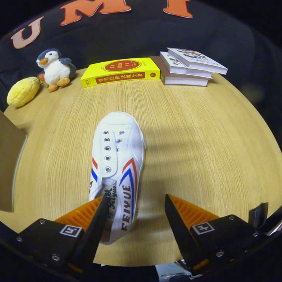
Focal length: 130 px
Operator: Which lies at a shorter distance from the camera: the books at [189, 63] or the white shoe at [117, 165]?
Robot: The white shoe.
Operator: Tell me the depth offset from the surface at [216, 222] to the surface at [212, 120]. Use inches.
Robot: Around 8.3 inches.
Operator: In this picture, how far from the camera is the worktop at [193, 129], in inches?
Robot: Around 10.3 inches.
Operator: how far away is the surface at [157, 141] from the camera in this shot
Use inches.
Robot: Around 9.8 inches.
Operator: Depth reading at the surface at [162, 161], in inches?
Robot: Around 8.9 inches.
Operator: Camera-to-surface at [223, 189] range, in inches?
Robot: Around 7.5 inches.
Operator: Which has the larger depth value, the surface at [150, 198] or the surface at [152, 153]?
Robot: The surface at [152, 153].
